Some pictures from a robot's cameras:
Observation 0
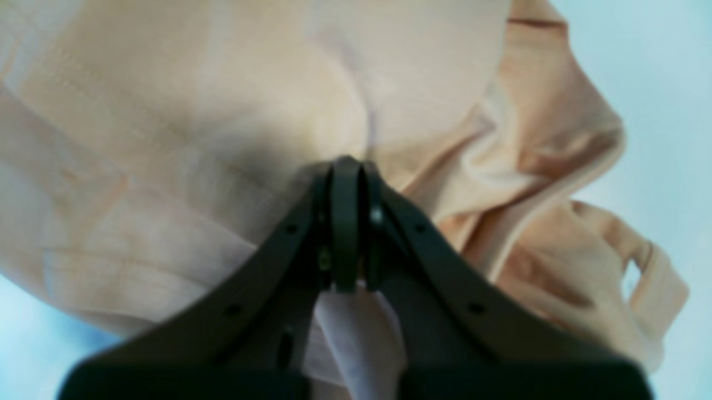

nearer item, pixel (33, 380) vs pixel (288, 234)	Pixel (288, 234).
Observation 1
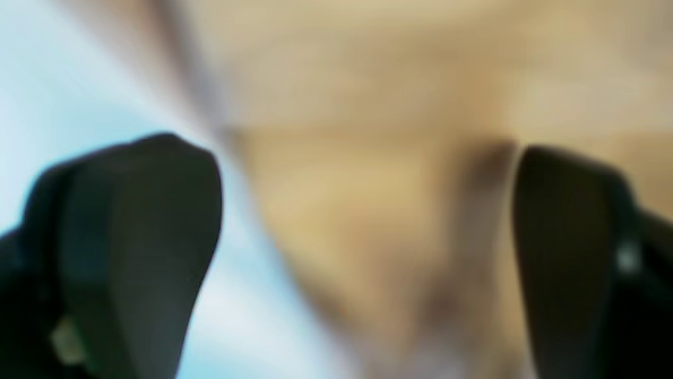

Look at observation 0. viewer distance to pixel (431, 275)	6.7 cm.
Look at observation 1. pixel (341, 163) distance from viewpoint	13.9 cm.
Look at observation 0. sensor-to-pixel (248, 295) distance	6.2 cm.
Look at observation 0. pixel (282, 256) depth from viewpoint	7.4 cm.
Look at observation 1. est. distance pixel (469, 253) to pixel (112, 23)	9.8 cm.
